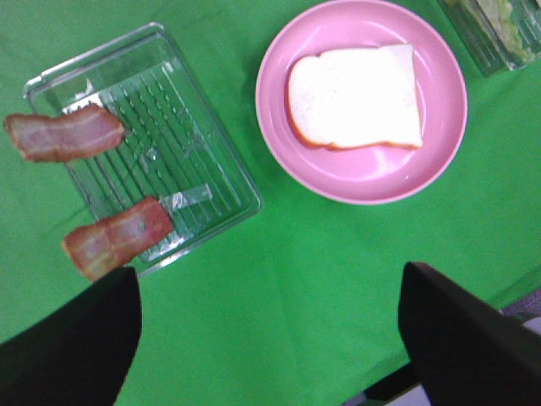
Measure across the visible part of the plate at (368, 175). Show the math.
Actual size ≈ 20.9 cm
Opposite edges: (256, 102), (467, 102)
Size in pixels = 467 - 256 = 211 px
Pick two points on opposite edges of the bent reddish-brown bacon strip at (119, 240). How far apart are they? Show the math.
Actual size ≈ 4.2 cm
Opposite edges: (107, 217), (130, 259)
Size in pixels = √((130 - 107)² + (259 - 217)²) = 48 px
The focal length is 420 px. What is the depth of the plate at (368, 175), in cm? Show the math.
Depth = focal length × actual size / size in pixels = 420 × 20.9 / 211 = 41.6 cm
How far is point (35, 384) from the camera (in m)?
0.068
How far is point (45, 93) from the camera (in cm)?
37.1
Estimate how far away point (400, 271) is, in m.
0.428
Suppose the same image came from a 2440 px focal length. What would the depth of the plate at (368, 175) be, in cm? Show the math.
Depth = focal length × actual size / size in pixels = 2440 × 20.9 / 211 = 241.7 cm
